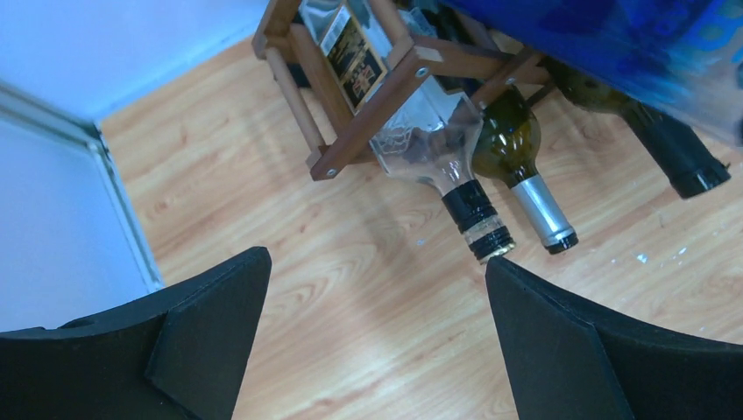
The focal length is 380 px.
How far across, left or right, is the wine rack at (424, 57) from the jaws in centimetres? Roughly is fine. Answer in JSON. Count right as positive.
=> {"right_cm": 2}
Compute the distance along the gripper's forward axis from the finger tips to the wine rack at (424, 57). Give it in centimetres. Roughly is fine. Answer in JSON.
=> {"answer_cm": 11}
